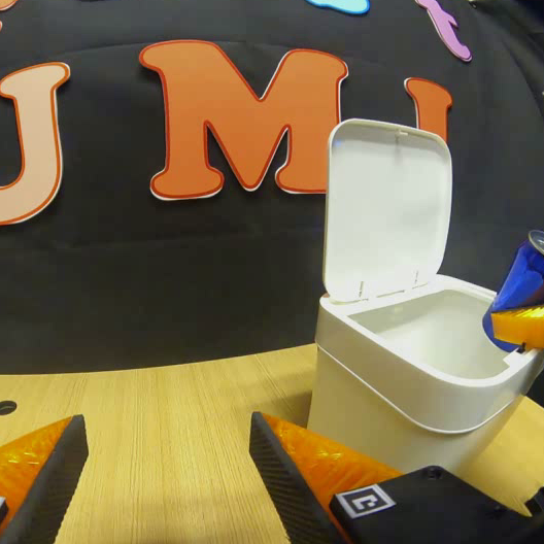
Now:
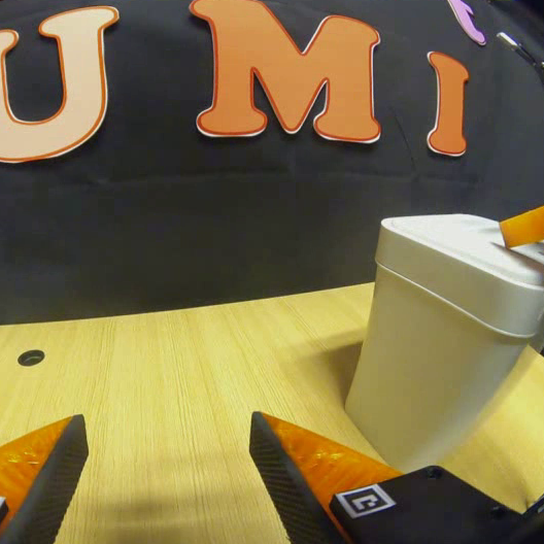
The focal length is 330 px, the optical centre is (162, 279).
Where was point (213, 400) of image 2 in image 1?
[163, 460]
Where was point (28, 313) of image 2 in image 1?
[4, 366]
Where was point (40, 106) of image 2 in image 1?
[2, 171]
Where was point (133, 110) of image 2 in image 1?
[90, 173]
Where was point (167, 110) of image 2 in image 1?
[123, 171]
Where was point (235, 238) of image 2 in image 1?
[198, 298]
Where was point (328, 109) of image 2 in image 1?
[290, 160]
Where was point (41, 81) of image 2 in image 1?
[2, 145]
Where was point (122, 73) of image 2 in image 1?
[77, 134]
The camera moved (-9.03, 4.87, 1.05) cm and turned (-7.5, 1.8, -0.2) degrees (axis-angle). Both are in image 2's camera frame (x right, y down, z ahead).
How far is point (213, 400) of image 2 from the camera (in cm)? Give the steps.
In image 1: (163, 460)
Lens distortion: too large to triangulate
Estimated depth ≈ 46.2 cm
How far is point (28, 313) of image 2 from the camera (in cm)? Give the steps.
In image 1: (4, 366)
Lens distortion: too large to triangulate
Estimated depth ≈ 66.8 cm
